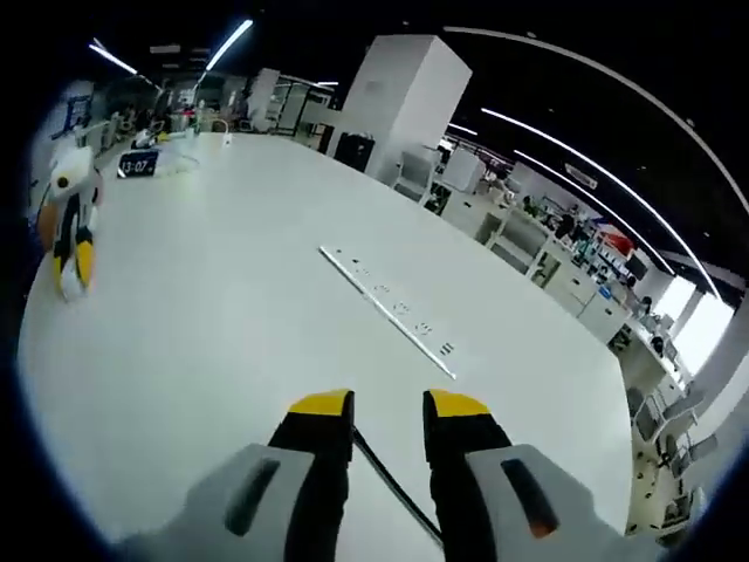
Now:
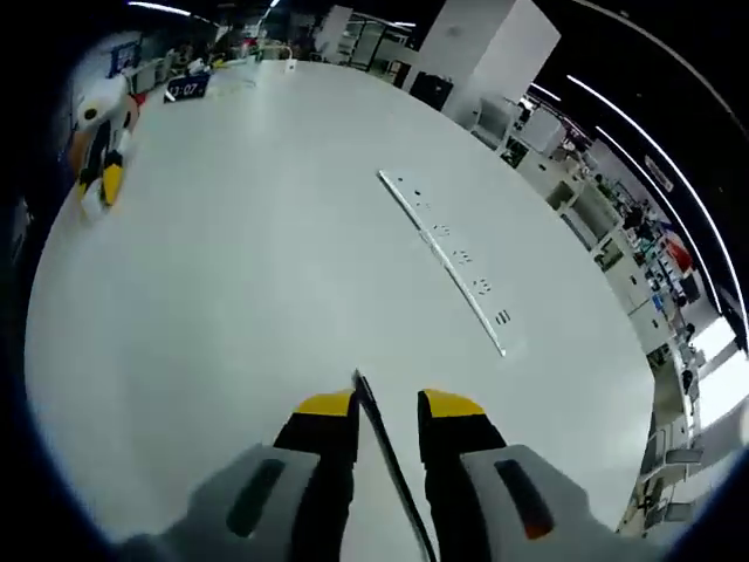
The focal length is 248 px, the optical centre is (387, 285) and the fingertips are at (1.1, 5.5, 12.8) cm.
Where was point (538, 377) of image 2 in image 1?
[492, 389]
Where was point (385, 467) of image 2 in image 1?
[378, 476]
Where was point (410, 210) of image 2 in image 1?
[351, 277]
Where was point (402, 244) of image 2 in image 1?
[349, 307]
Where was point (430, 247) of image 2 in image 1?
[373, 306]
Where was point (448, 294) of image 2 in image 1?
[393, 340]
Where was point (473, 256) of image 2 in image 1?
[411, 306]
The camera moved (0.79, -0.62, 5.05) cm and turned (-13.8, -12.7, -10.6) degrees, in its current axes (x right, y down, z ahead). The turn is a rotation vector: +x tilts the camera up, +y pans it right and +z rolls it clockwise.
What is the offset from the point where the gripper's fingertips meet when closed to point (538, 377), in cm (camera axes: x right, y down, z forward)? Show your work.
In image 1: (492, 389)
Lens distortion: large, but it mostly cancels out here
Corrected for the turn = (492, 389) rotated by (13.8, 12.7, 10.6) degrees = (535, 355)
Parallax in y = 355 - 377 = -22 px
Pixels from centre = 355 - 285 = 70 px
Depth = (focal length * move down - pixels from centre * move ahead) / parallax = (248 * (-0.62) - 70 * 5.05) / (-22) = (-153.76 - 353.5) / (-22) = -507.26 / (-22) = 23.1 cm
Right of the camera ≈ 17.3 cm
Down from the camera ≈ 10.6 cm
Offset = (right, down, depth) - fingertips = (17.3, 10.6, 23.1) - (1.1, 5.5, 12.8) = (16.2, 5.1, 10.3) cm
Would the fingertips close on that exact spot? no
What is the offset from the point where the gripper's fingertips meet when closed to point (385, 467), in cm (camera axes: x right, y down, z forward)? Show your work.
In image 1: (378, 476)
Lens distortion: too large to triangulate
Depth ≈ 13.4 cm
Right of the camera ≈ -0.2 cm
Down from the camera ≈ 12.4 cm
Offset = (right, down, depth) - fingertips = (-0.2, 12.4, 13.4) - (1.1, 5.5, 12.8) = (-1.3, 6.9, 0.6) cm
Would the fingertips close on that exact spot? no
